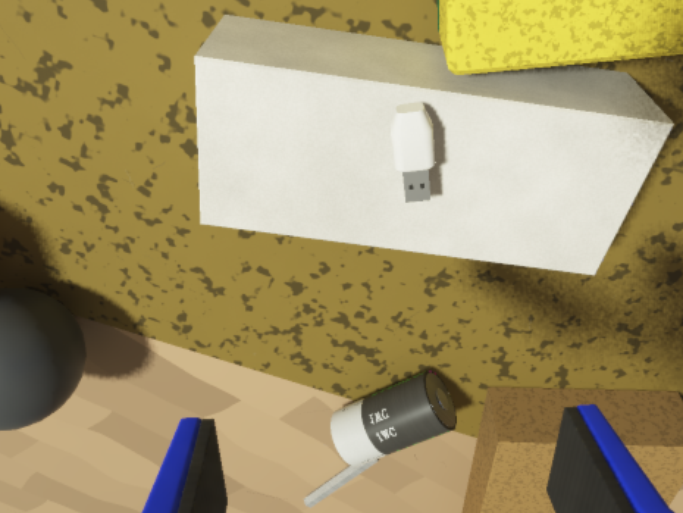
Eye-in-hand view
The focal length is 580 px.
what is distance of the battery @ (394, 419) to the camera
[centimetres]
29.5
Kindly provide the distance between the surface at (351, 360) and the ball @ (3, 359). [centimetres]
16.4
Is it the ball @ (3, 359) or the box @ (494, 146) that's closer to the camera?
box
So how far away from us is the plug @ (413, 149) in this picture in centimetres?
17.2
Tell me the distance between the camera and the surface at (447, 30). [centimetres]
16.8
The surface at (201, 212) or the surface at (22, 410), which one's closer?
surface at (201, 212)
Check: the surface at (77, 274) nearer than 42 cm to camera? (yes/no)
yes
